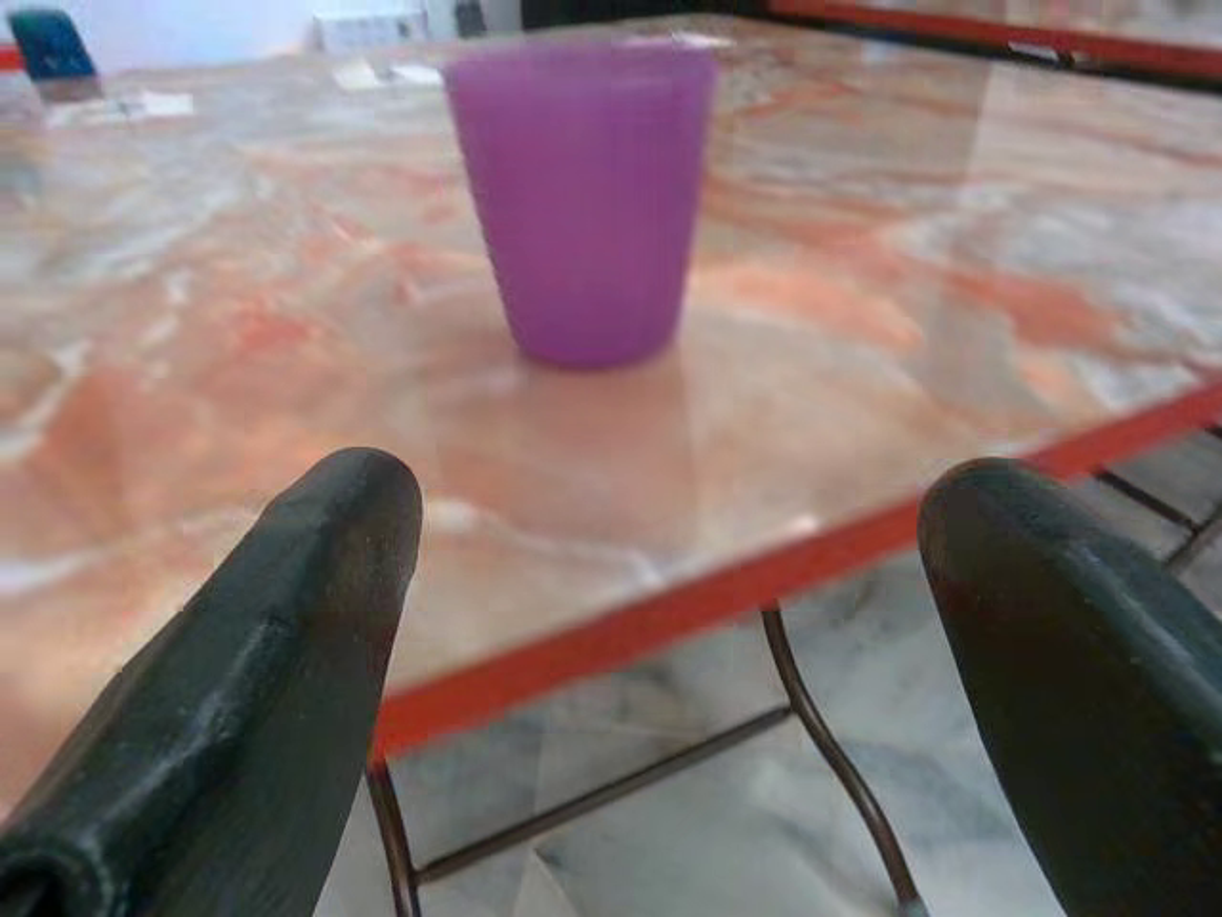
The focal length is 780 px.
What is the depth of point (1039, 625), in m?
0.076
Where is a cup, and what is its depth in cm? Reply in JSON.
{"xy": [569, 172], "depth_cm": 18.8}
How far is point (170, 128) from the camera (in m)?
0.541
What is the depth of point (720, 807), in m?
0.840
